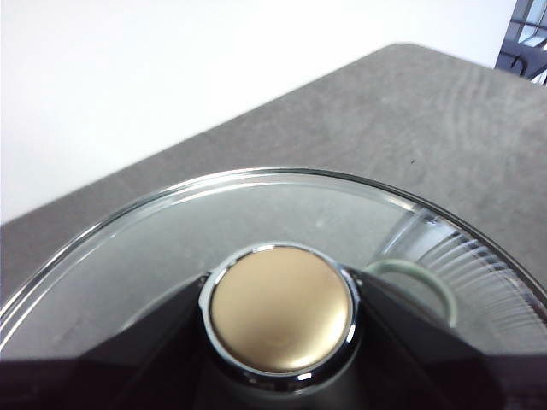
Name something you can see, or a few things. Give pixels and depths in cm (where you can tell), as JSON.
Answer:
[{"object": "clear domed glass lid", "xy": [170, 248]}, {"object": "grey tabletop", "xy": [411, 119], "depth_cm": 65.6}]

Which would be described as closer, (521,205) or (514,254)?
(514,254)

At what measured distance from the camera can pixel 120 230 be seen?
0.19 metres

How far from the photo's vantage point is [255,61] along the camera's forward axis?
2.141 feet

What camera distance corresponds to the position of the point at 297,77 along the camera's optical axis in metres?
0.74

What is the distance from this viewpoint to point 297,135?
0.63m

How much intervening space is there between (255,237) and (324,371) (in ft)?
0.41

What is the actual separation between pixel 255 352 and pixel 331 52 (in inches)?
30.03

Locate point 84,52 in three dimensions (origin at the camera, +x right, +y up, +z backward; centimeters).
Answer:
(-23.6, 18.4, -47.1)

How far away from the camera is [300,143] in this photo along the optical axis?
615 mm

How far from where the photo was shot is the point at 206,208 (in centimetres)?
20.4

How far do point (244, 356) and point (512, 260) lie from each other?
0.13 metres

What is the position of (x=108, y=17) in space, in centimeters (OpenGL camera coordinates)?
(-20.6, 22.6, -46.8)

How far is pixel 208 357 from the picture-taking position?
0.10 meters

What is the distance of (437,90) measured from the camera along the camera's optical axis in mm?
722

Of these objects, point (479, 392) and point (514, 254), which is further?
point (514, 254)

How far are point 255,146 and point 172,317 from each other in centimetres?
52.9

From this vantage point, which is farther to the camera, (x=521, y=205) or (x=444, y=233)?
(x=521, y=205)
